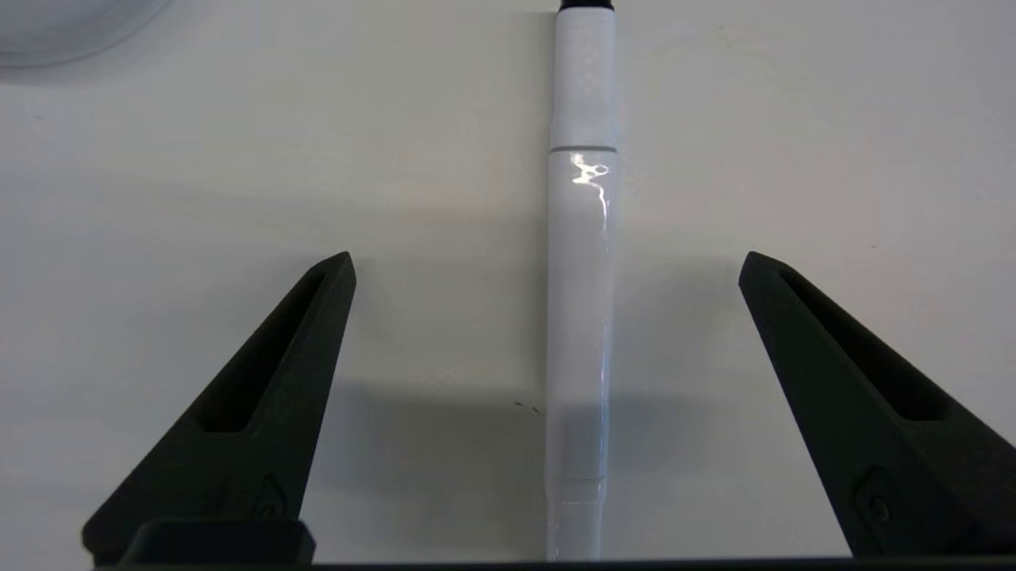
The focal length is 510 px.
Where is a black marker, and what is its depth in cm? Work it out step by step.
Pixel: (579, 317)
Endpoints: (547, 279), (614, 280)
Size in pixels = √((614 − 547)² + (280 − 279)²) = 67 px
Physical size ≈ 1.7 cm
Distance from the camera = focal length × physical size ÷ size in pixels = 510 × 1.7 ÷ 67 = 12.9 cm
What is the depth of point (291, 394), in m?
0.084
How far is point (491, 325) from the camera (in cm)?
13.8
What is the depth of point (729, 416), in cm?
14.3
